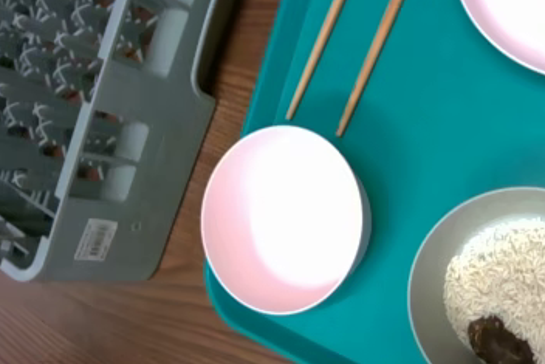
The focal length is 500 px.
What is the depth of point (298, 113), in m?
0.367
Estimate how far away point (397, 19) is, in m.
0.336
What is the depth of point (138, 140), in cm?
35.4
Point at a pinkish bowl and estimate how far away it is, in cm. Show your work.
Pixel: (285, 208)
Endpoints: (220, 281), (343, 159)
Span in pixels = √((343 − 220)² + (281 − 159)²) = 173 px
Actual span ≈ 11.6 cm
Distance = focal length × actual span / span in pixels = 500 × 11.6 / 173 = 33.5 cm
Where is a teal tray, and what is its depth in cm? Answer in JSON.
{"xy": [468, 127], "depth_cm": 31.5}
